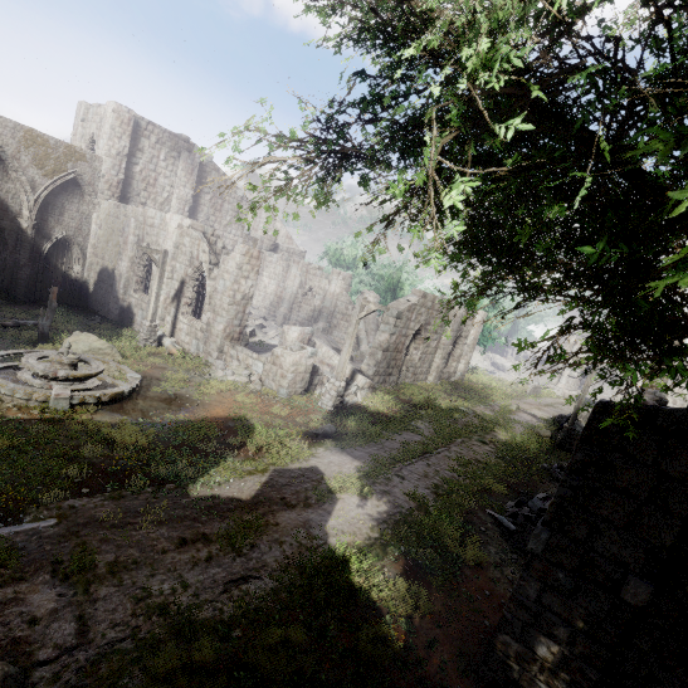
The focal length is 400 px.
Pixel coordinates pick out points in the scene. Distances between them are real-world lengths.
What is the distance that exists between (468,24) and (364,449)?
11.8m

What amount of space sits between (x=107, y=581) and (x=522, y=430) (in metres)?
20.5

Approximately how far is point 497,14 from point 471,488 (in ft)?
41.1

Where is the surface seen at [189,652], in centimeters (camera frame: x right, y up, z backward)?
(-202, -403, -504)

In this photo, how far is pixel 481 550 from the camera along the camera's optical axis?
915cm

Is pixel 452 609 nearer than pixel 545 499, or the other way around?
pixel 452 609

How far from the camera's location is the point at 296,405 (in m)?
15.8

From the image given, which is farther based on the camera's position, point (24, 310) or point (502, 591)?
point (24, 310)

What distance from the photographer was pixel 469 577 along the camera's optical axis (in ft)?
27.2

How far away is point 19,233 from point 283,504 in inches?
1005

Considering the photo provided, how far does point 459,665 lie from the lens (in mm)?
6030

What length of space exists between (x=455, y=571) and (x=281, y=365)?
10.3m

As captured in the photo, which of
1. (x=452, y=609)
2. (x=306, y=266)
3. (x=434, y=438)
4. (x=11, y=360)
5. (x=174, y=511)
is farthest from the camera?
(x=306, y=266)

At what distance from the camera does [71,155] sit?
82.3 feet

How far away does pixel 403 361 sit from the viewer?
25774 millimetres

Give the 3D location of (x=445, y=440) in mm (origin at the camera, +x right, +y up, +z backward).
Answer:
(4209, -4034, -16403)

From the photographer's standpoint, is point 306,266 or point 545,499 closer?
point 545,499

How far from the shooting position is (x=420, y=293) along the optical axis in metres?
23.5

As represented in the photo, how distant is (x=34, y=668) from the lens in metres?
4.46

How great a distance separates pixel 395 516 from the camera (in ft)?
31.5

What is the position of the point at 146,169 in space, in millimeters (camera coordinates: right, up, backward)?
(-13853, 12181, -28956)

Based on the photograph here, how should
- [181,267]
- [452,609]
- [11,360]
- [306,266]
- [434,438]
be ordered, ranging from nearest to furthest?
[452,609]
[11,360]
[434,438]
[181,267]
[306,266]

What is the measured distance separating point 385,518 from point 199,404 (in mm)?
7429
